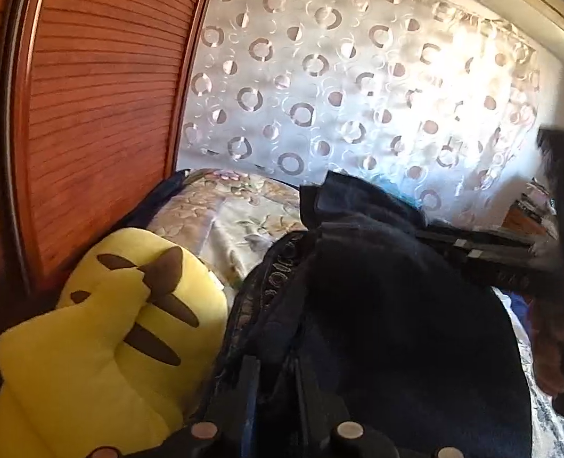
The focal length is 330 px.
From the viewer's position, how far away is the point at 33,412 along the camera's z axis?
0.155 metres

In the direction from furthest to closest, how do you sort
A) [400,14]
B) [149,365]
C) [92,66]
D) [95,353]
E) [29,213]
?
[400,14] > [92,66] > [29,213] > [149,365] > [95,353]

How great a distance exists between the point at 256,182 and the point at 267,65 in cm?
89.9

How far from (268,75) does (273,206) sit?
102.0cm

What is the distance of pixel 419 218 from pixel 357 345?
7.21 inches

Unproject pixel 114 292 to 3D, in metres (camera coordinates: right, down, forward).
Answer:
(-0.159, 0.055, 0.276)

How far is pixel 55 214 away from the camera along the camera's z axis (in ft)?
1.622

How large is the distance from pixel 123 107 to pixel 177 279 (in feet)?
1.671

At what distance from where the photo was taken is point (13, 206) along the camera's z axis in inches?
14.74

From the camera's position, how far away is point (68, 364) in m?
0.196

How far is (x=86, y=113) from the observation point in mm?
520

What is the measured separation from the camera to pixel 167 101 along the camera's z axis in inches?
35.25

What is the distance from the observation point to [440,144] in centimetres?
181.9

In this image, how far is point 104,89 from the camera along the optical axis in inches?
21.80

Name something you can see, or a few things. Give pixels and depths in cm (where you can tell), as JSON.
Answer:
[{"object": "sheer circle-patterned curtain", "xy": [361, 89], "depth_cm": 175.0}, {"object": "navy garment", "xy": [388, 334]}, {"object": "yellow plush toy", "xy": [106, 350], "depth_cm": 23.3}]

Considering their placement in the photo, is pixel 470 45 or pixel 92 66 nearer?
pixel 92 66

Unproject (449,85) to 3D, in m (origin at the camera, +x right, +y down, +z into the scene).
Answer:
(0.992, -0.908, 1.663)

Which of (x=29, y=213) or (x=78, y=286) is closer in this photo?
(x=78, y=286)
